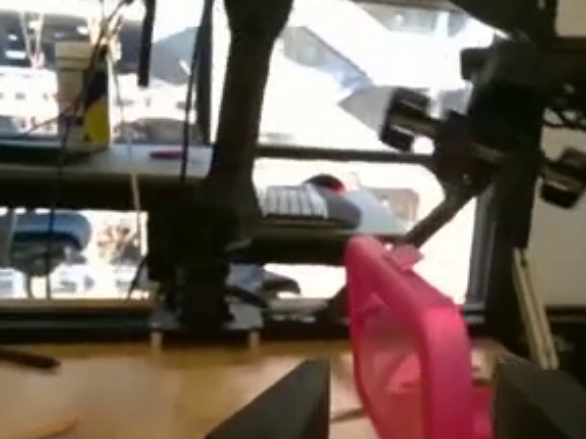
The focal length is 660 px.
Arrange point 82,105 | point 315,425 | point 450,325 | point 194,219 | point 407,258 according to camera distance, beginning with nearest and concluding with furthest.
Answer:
point 315,425
point 450,325
point 407,258
point 194,219
point 82,105

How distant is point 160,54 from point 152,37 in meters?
0.03

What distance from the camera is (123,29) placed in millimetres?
1293

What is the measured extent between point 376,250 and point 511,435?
34.0 cm

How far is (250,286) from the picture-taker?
2.735ft

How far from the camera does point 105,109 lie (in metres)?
1.45

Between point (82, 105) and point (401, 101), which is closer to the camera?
point (401, 101)

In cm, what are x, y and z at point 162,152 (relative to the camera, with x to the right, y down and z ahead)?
(-23.8, -12.2, 126.8)

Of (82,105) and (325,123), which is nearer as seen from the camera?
(82,105)

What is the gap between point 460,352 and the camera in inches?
12.23

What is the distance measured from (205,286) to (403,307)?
438 millimetres

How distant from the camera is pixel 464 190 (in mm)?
578

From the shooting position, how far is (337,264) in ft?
3.58

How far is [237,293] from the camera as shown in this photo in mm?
797

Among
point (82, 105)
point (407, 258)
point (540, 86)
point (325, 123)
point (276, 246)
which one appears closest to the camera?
point (407, 258)

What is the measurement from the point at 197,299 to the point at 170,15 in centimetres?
51.1

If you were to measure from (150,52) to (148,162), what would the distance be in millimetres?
197

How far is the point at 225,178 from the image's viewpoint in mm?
728

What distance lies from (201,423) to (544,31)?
0.46 meters

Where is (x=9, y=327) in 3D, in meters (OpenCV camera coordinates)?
(-0.304, 0.118, 0.734)

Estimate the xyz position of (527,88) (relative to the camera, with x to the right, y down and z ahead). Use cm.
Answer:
(20.1, -11.2, 55.9)

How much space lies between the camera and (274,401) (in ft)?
0.27

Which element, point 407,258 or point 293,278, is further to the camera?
point 293,278
